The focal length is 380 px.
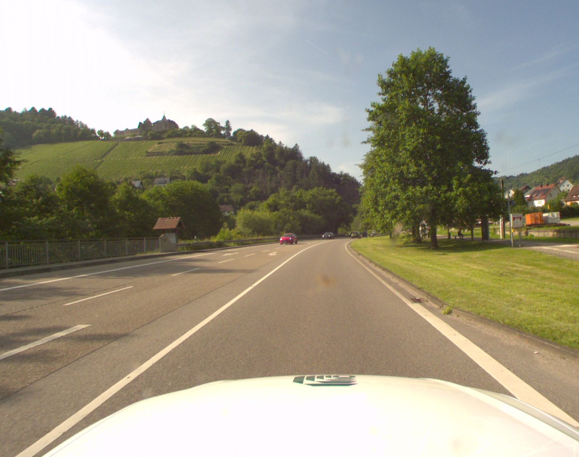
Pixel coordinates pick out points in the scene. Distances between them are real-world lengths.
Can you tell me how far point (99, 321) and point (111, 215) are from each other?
45271 millimetres

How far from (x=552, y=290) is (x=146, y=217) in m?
65.7

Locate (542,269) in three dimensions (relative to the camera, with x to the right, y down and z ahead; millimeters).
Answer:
(8530, 1357, 12209)

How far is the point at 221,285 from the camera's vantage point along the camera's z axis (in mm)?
11699

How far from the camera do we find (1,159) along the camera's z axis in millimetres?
26641

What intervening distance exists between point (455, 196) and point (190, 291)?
1956 centimetres

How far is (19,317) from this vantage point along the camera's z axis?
7689 millimetres

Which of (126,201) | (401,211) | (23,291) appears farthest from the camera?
(126,201)

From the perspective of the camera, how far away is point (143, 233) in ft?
239

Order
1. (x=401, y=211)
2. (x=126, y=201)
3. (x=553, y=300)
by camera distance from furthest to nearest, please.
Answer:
(x=126, y=201), (x=401, y=211), (x=553, y=300)

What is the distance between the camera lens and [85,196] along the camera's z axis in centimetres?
4780

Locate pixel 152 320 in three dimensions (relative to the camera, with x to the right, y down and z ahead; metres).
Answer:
(-2.40, 1.61, 6.97)

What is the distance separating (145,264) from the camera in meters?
20.5

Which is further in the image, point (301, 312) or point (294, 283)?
point (294, 283)

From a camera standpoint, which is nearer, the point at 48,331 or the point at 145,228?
the point at 48,331

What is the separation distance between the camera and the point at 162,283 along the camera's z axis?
12.6 meters

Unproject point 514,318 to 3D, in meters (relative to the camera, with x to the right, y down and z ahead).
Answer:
(3.56, 1.40, 5.75)

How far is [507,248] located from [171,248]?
24880mm

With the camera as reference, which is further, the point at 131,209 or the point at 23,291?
the point at 131,209

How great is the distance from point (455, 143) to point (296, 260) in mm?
15081

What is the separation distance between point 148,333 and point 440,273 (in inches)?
375

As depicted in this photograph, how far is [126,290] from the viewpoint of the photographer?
1122 cm

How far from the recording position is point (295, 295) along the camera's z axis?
946cm
